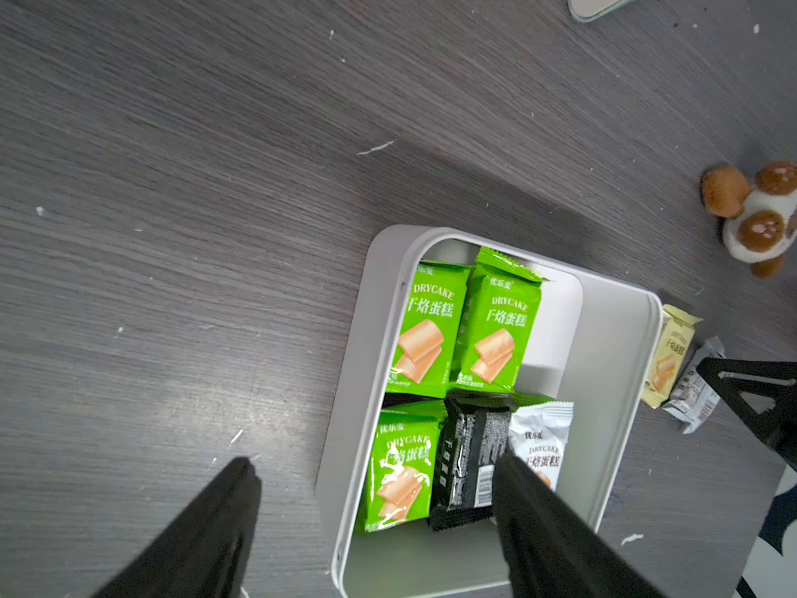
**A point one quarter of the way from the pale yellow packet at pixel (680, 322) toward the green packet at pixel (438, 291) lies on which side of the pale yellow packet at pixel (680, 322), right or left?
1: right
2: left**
2: left

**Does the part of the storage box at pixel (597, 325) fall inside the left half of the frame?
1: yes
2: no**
2: no

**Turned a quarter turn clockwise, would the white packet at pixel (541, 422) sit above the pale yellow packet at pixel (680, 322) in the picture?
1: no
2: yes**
2: yes

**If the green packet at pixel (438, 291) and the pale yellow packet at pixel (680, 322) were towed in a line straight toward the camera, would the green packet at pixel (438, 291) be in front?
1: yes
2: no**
1: yes

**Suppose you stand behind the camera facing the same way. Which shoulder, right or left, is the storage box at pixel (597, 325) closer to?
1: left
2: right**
2: right

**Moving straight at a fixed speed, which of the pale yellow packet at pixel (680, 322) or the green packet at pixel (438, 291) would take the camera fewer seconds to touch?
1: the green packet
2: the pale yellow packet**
1: the green packet

